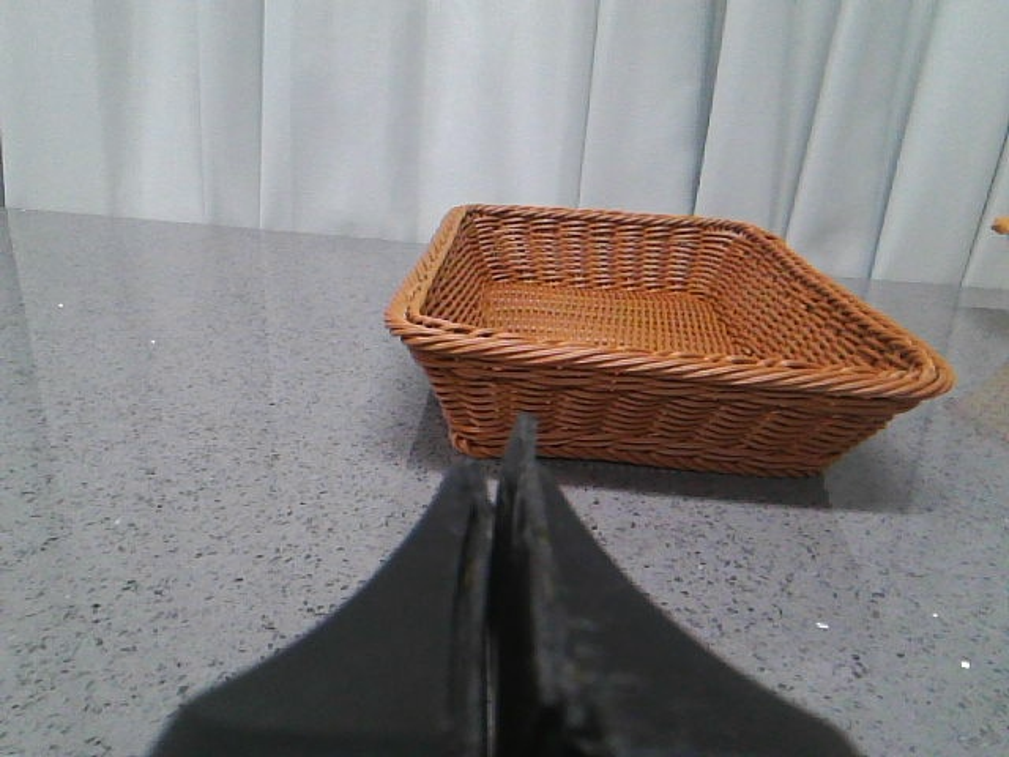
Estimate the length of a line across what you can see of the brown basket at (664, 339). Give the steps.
True size: about 23.7 cm
Edge pixels: (387, 323), (941, 359)
Apparent size = sqrt((941 - 387)^2 + (359 - 323)^2) = 555 px
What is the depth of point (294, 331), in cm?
50.5
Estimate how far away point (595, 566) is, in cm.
8.2
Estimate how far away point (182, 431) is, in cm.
36.3
